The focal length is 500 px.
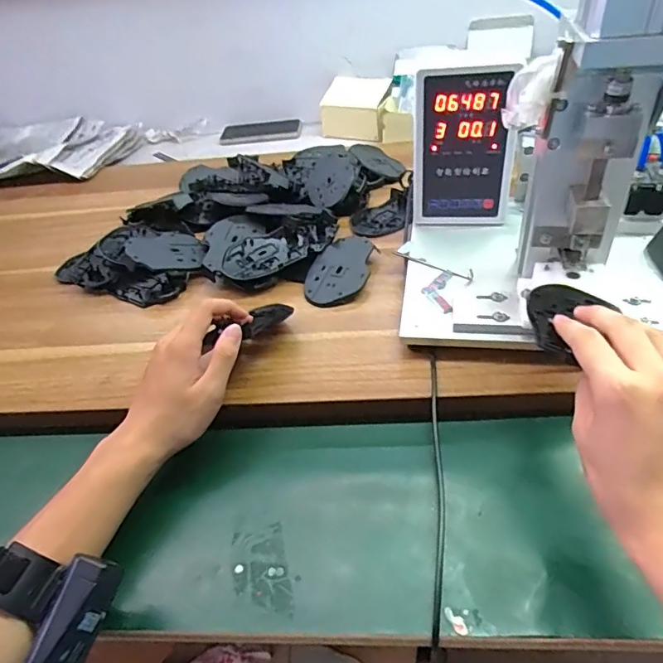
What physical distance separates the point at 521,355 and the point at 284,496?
24.4cm

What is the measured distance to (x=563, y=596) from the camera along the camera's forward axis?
34.1cm

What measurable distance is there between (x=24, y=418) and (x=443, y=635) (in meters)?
0.43

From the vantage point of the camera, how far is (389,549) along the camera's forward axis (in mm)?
374

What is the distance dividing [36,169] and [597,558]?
1.02m

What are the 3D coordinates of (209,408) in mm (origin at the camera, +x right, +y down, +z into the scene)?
(-101, 64, 412)

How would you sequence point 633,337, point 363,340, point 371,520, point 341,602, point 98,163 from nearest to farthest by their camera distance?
point 633,337, point 341,602, point 371,520, point 363,340, point 98,163

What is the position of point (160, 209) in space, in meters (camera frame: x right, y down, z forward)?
(-0.269, -0.192, 0.782)

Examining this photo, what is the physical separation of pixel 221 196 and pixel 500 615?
0.58 meters

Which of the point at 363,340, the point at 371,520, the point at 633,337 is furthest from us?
the point at 363,340

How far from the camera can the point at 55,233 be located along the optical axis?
83.6cm

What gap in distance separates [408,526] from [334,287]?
0.911 feet

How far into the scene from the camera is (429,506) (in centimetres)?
39.2

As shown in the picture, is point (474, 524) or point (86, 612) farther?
point (474, 524)

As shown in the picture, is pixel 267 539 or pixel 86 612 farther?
pixel 267 539

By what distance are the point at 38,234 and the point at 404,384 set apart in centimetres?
70.2

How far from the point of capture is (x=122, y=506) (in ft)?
1.26

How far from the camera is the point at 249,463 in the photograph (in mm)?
442

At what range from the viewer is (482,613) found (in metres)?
0.34

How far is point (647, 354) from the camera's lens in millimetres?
297

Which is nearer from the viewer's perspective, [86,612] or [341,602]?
[86,612]

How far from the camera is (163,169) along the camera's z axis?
0.93 m

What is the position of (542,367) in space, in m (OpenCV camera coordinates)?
(0.188, 0.032, 0.444)
